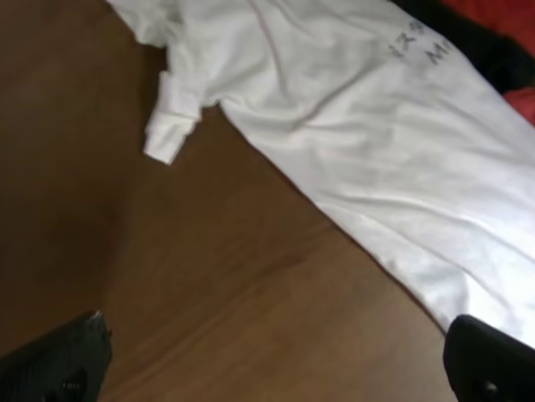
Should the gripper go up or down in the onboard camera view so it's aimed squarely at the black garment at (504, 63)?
up
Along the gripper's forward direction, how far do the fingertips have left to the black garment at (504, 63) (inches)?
10.7 inches
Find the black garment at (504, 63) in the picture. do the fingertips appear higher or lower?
lower
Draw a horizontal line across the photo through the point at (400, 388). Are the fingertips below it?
no
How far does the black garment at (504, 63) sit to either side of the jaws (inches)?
right: 7.9 inches
